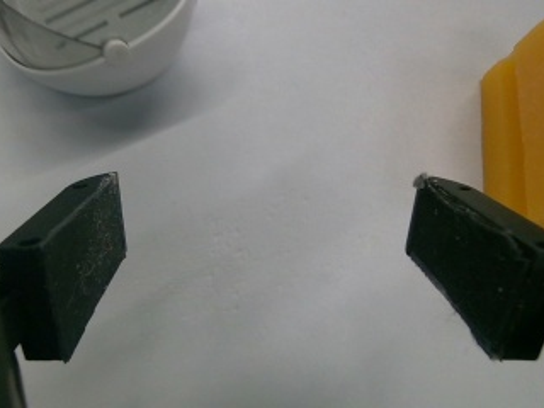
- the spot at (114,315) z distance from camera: 14 centimetres
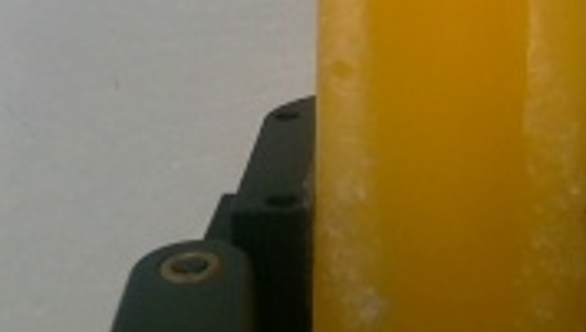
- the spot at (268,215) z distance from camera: 8 centimetres
